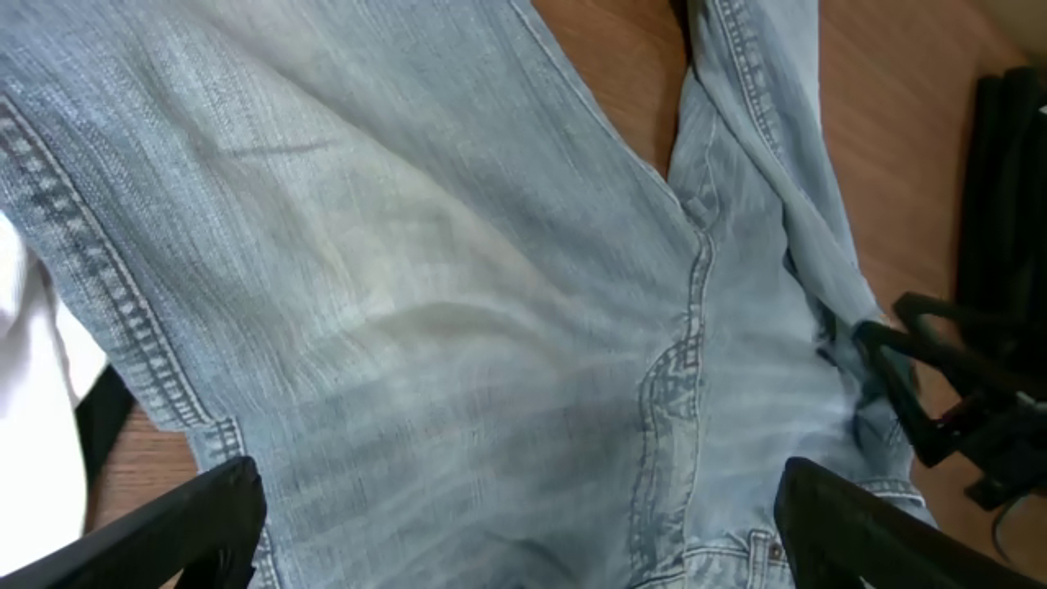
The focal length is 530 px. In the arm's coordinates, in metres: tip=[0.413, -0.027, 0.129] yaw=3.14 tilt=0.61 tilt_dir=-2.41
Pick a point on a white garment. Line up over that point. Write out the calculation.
White garment: at (53, 359)
Where the gripper would land: (364, 358)
Offset right in the picture: about -0.096 m
Offset up in the picture: about 0.010 m
Picture right, in the arm's axes = (cos(yaw), sin(yaw)) = (cos(3.14), sin(3.14)) = (-1.000, 0.002)
Picture up, in the arm's axes = (-sin(yaw), cos(yaw)) = (-0.002, -1.000)
Move = offset right * picture right + offset up * picture up = -0.096 * (-1.000, 0.002) + 0.010 * (-0.002, -1.000) = (0.096, -0.010) m
Goal = tip + move = (0.413, -0.027) + (0.096, -0.010) = (0.509, -0.037) m
Distance to move = sqrt(0.096^2 + (-0.010)^2) = 0.097 m
Lined up before moving (within 0.02 m)? 0.097 >= 0.02, so no
